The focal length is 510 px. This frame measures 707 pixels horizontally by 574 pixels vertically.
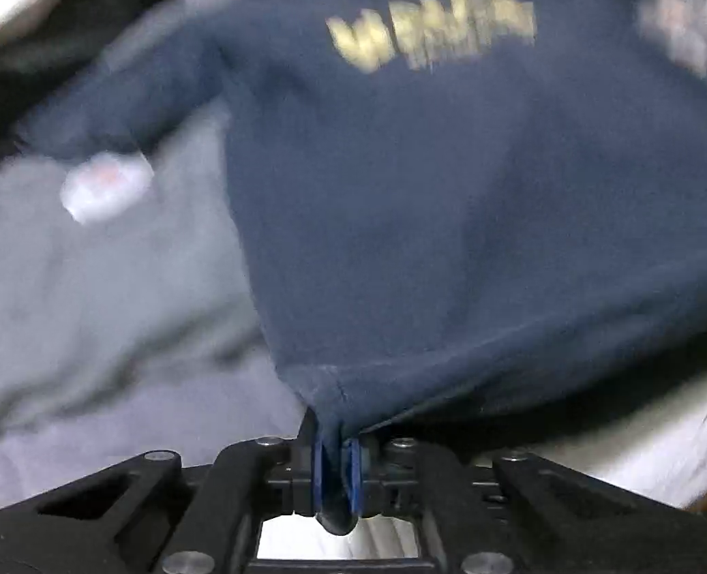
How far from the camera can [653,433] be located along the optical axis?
199mm

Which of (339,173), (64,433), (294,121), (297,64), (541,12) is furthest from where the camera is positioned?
(541,12)

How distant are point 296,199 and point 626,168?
0.206 meters

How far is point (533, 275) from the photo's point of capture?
0.232 m

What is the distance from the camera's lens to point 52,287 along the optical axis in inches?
10.67

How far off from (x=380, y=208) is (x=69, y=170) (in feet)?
0.827

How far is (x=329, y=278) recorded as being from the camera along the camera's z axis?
0.248 metres

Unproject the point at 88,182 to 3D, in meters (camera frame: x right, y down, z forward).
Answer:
(-0.195, -0.078, 0.334)

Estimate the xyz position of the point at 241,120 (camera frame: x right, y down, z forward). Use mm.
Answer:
(-81, -121, 349)

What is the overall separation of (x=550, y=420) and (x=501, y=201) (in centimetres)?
12.3

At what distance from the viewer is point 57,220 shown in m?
0.311

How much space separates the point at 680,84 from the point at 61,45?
634 millimetres

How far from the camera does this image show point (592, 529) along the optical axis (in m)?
0.065

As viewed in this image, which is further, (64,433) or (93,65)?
(93,65)

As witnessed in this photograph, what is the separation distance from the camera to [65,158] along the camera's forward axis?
0.357 metres

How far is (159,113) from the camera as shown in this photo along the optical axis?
0.360m

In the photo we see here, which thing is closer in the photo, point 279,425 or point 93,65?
point 279,425

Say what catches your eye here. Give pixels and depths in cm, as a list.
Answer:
- grey blanket (20, 309): 26.2 cm
- navy sweatshirt (463, 173): 28.6 cm
